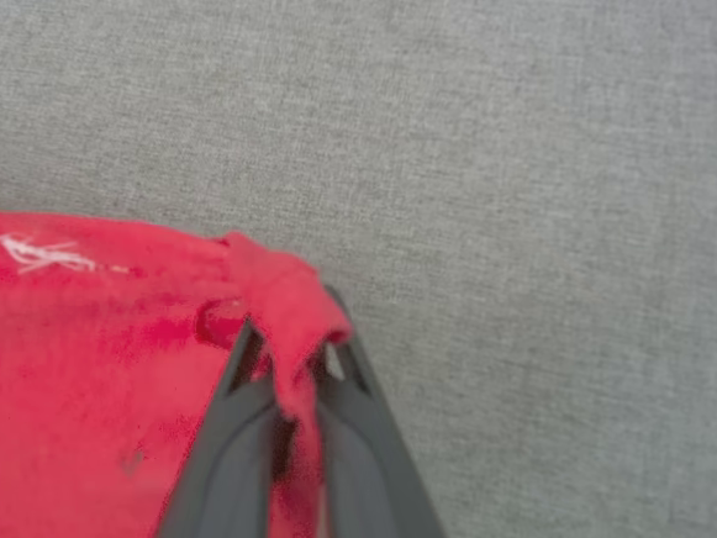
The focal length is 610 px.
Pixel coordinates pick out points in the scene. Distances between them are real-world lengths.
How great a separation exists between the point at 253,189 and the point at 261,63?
47mm

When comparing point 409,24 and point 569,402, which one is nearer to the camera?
point 569,402

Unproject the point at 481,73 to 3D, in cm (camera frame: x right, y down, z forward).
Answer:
(3.9, -6.3, 19.8)

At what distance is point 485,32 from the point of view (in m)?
0.203

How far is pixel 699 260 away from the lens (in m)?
0.178

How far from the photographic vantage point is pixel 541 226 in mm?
181

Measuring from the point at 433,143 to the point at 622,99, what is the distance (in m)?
0.060

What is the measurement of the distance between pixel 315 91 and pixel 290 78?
0.010m

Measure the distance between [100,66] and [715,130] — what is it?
200 mm

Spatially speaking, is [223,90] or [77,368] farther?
[223,90]

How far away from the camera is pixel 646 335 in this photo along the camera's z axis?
6.77 inches

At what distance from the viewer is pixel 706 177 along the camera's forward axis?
0.186m

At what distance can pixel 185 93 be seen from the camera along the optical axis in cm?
19.8

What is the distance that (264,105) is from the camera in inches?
7.71

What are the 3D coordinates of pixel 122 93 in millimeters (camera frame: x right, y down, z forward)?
(-81, -61, 199)

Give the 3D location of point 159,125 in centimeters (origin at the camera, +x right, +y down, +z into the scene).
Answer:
(-6.6, -4.8, 19.4)

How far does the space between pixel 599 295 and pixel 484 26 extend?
9.6 centimetres

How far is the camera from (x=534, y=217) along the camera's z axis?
182 millimetres

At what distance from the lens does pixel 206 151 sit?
19.1cm

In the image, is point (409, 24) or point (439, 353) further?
point (409, 24)

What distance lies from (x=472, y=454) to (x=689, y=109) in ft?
0.407
